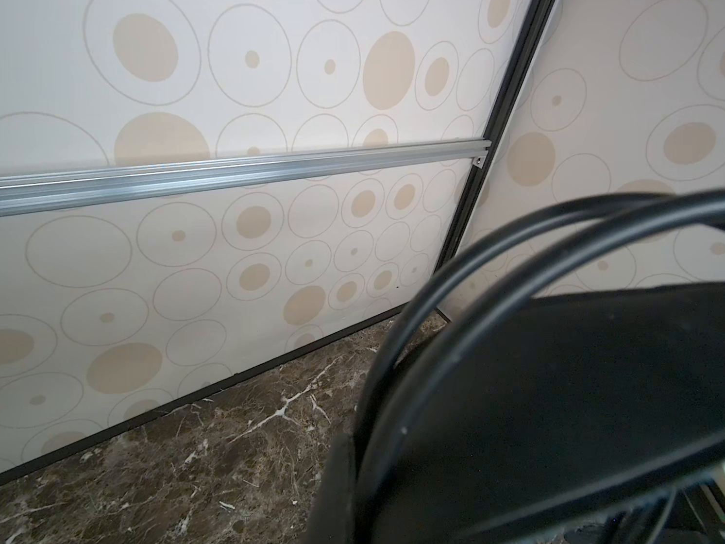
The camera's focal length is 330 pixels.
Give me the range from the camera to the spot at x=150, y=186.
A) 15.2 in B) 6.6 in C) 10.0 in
A)
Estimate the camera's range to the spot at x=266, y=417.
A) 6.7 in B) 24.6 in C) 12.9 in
B)
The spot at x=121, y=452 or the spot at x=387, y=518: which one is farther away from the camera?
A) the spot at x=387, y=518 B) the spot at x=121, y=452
B)
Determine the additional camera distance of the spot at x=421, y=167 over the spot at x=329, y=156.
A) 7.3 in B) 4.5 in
A)
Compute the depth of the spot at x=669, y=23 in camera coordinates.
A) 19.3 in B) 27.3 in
A)
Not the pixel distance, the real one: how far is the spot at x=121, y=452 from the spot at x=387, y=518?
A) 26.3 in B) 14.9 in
A)
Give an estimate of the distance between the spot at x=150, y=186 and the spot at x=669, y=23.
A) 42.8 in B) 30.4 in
B)
